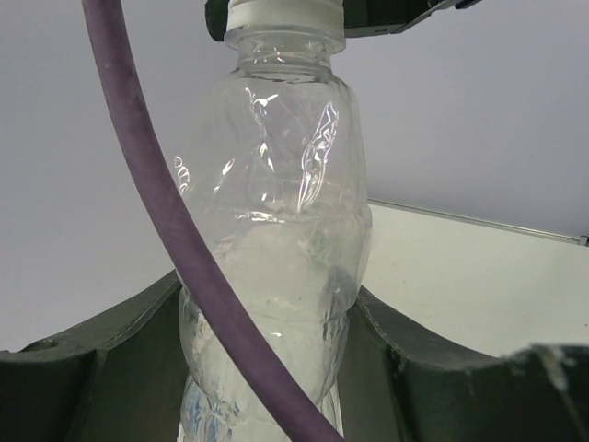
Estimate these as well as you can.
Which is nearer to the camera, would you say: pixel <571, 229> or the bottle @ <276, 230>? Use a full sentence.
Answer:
Checking pixel <571, 229> against the bottle @ <276, 230>, the one with less depth is the bottle @ <276, 230>.
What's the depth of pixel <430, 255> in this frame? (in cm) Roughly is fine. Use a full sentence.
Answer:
The z-distance from the camera to pixel <430, 255> is 77 cm.
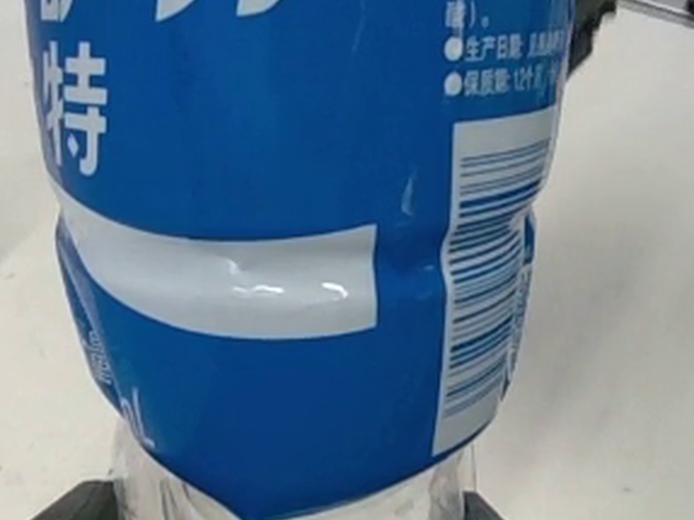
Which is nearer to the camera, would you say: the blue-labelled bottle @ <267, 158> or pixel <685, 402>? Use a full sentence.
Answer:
Checking the blue-labelled bottle @ <267, 158> against pixel <685, 402>, the one with less depth is the blue-labelled bottle @ <267, 158>.
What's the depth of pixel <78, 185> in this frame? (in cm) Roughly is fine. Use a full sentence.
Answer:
The z-distance from the camera to pixel <78, 185> is 10 cm.
